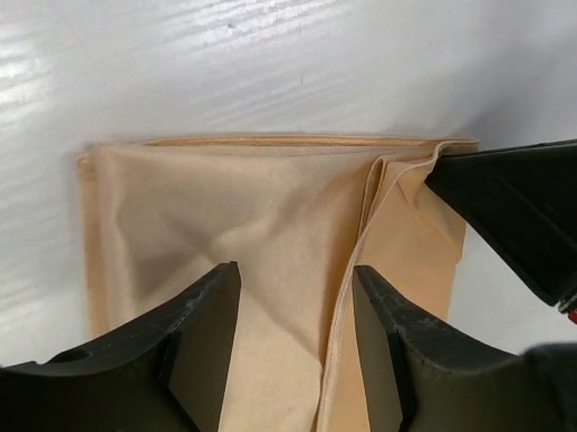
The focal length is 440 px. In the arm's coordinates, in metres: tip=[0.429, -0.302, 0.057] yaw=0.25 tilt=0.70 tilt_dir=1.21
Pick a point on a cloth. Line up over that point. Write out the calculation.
Cloth: pixel (300, 209)
Spot straight below the gripper: (254, 233)
Error right in the image: about 0.022 m
Error up in the image: about 0.008 m
Image right, in the arm's axes = (cos(yaw), sin(yaw)) = (cos(0.25), sin(0.25)) = (0.969, 0.247)
Image up, in the arm's axes = (-sin(yaw), cos(yaw)) = (-0.247, 0.969)
Move = error right * image right + error up * image up = 0.022 * (0.969, 0.247) + 0.008 * (-0.247, 0.969) = (0.019, 0.013) m
New position = tip + move = (0.429, -0.302) + (0.019, 0.013) = (0.448, -0.289) m
Distance to move = sqrt(0.019^2 + 0.013^2) = 0.023 m
Lined up before the move (within 0.02 m)? 0.023 >= 0.02, so no
